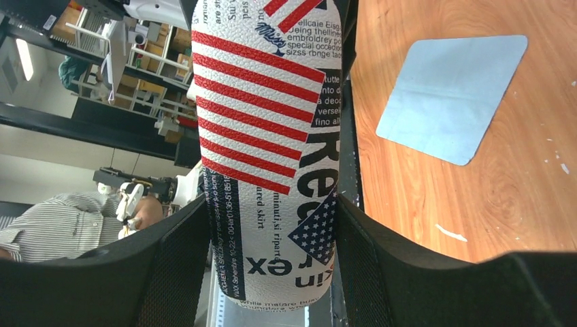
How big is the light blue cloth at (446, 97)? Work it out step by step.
Actual span ≈ 13.5 cm
Opposite edges: (424, 152), (472, 37)
Span in pixels = √((472 − 424)² + (152 − 37)²) = 125 px
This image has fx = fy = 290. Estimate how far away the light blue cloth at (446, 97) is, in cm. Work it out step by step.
Depth = focal length × actual span / span in pixels = 290 × 13.5 / 125 = 31.3 cm
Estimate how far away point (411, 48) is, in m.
0.390
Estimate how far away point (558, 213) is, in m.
0.226
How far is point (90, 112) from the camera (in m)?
4.231
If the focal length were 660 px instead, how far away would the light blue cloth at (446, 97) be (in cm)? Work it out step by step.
Depth = focal length × actual span / span in pixels = 660 × 13.5 / 125 = 71.3 cm
